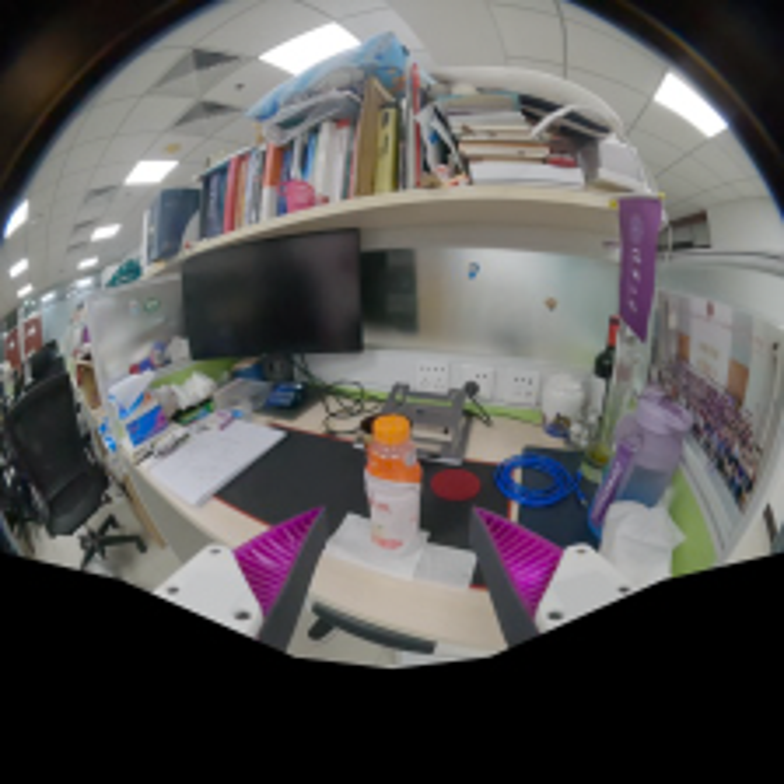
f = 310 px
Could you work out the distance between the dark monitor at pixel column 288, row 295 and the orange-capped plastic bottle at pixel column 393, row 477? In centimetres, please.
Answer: 59.9 cm
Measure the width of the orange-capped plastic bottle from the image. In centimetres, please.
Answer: 5.9 cm
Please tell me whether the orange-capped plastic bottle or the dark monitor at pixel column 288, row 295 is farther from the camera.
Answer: The dark monitor
